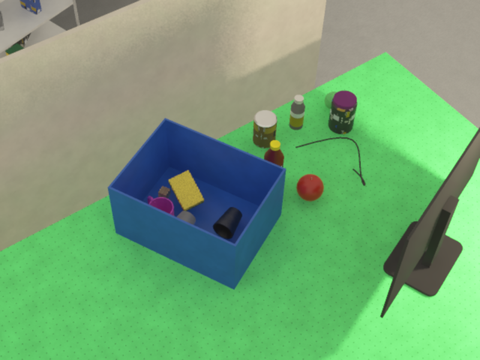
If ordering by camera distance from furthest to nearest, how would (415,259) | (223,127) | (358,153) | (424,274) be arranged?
(223,127) → (358,153) → (424,274) → (415,259)

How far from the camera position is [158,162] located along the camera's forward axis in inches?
93.67

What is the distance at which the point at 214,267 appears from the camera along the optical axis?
2.162 m

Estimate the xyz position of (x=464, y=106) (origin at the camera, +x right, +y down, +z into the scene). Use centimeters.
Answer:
(108.2, -35.6, 374.9)

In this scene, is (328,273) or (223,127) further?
(223,127)

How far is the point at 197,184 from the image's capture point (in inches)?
95.64

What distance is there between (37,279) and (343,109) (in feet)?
3.513

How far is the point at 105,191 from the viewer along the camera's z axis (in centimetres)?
297.7

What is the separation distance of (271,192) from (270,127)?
14.41 inches

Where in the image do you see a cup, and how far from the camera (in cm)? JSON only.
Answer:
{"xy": [228, 223], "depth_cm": 226.1}

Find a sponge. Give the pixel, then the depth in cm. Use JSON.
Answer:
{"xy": [186, 190], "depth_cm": 229.7}

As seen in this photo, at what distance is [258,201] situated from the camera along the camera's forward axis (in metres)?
2.365

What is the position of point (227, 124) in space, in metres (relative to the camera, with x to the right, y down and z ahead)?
(-0.050, -0.228, 3.170)

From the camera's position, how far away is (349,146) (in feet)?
8.347

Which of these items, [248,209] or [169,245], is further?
[248,209]

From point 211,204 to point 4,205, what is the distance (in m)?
0.783

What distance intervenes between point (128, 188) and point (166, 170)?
0.232 metres

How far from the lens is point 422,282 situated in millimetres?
2217

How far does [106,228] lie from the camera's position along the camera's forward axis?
7.614 ft
